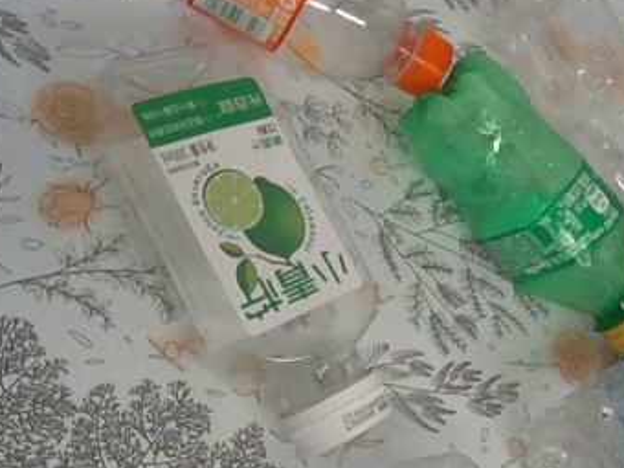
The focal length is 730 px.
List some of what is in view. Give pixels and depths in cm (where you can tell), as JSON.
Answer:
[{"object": "green bottle", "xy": [531, 200], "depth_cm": 31.9}, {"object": "lime-labelled clear bottle", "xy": [246, 228]}]

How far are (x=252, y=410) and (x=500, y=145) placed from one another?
0.521 feet

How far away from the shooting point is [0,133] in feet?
0.937

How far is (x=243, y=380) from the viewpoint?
28.5 centimetres

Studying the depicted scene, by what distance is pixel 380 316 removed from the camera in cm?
32.4

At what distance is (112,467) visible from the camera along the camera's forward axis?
0.255 metres

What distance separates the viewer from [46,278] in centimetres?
27.2

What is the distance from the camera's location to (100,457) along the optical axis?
25.5 centimetres

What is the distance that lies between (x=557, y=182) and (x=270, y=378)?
0.154m

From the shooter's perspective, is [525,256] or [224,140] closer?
[224,140]

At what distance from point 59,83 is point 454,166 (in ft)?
0.558

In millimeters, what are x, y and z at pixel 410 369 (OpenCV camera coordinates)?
(44, 61, 320)

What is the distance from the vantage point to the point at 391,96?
0.374 meters

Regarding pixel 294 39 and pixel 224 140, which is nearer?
pixel 224 140

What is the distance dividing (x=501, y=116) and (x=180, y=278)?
0.161 metres

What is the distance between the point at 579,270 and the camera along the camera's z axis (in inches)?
12.71

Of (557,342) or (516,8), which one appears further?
(516,8)

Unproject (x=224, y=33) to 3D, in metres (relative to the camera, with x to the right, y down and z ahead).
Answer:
(-0.037, -0.086, 0.330)
